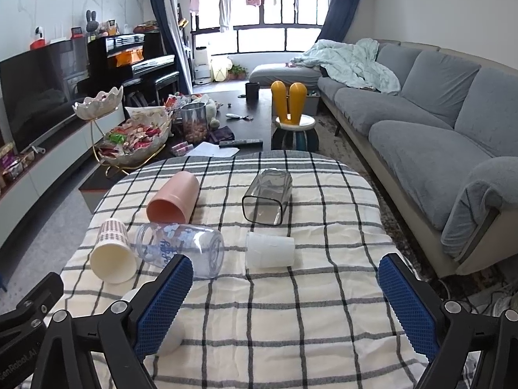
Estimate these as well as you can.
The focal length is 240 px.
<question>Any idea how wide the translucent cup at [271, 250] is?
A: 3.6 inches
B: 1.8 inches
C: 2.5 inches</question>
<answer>B</answer>
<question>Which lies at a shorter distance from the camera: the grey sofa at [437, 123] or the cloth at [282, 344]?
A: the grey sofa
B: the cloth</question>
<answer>B</answer>
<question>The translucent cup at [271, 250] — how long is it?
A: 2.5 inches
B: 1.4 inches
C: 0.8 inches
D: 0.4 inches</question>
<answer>A</answer>
